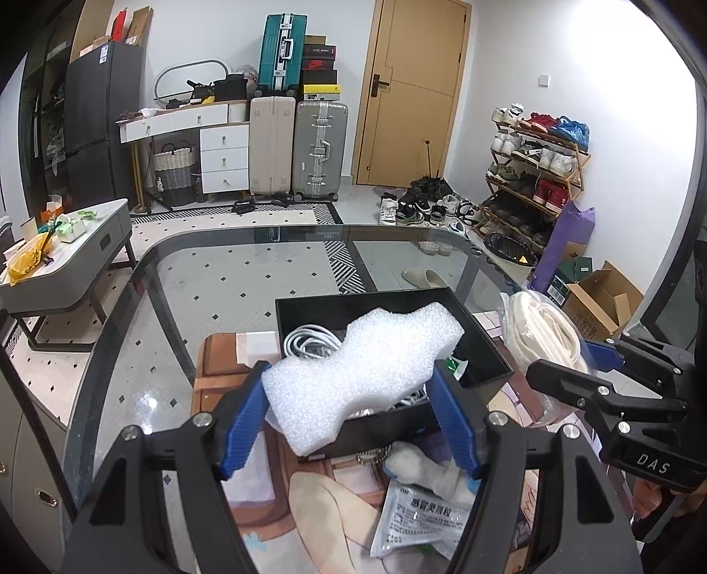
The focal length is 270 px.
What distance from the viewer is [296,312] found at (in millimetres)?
237

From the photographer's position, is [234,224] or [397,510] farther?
[234,224]

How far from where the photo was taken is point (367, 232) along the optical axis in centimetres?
56.8

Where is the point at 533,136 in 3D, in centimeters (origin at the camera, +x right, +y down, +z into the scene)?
(113.4, -98.6, 120.0)

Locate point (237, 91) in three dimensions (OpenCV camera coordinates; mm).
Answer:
(-764, -1346, 1307)

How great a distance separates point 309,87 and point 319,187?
0.75 metres

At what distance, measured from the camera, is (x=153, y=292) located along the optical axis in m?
0.35

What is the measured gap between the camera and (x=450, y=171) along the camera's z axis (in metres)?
2.42

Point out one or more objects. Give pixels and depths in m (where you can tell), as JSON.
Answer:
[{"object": "black box", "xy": [482, 349], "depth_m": 0.224}, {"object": "white sachet", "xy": [420, 521], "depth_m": 0.147}, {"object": "glass table", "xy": [212, 283]}]

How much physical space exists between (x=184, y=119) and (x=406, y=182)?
2.04 metres

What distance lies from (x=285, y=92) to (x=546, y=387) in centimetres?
196.2

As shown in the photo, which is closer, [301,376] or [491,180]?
[301,376]

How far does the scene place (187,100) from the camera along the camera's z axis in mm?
1261

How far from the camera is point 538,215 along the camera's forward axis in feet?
4.60

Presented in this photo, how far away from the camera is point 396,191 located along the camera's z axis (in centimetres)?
236.0

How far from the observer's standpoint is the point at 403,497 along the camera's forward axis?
0.532 feet

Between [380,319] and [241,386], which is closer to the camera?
[241,386]

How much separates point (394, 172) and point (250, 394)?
8.564 feet
